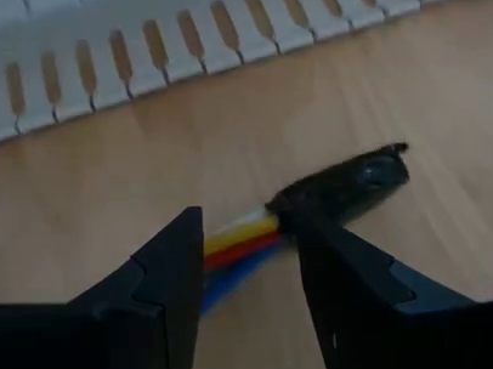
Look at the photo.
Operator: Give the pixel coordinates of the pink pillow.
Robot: not visible
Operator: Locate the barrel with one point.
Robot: not in the image
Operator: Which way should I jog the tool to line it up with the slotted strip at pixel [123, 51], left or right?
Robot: left
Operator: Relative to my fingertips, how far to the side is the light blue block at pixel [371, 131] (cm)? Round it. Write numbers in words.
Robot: light blue block not visible
